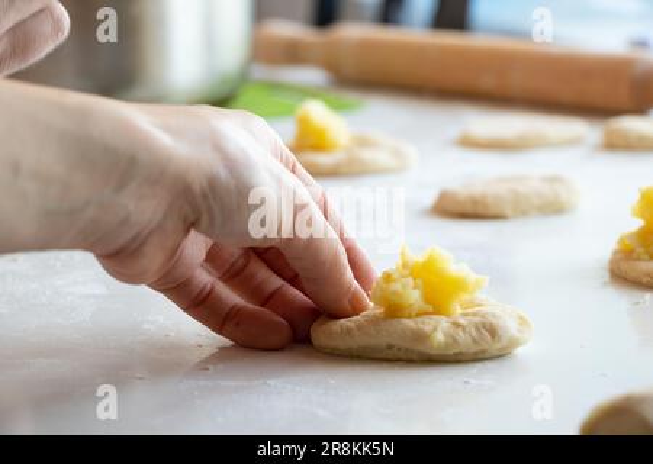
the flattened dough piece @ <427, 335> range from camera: 28.8 inches
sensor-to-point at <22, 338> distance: 30.5 inches
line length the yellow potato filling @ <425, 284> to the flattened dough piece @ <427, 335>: 1.1 inches
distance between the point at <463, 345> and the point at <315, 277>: 2.7 inches
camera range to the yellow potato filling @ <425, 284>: 29.6 inches
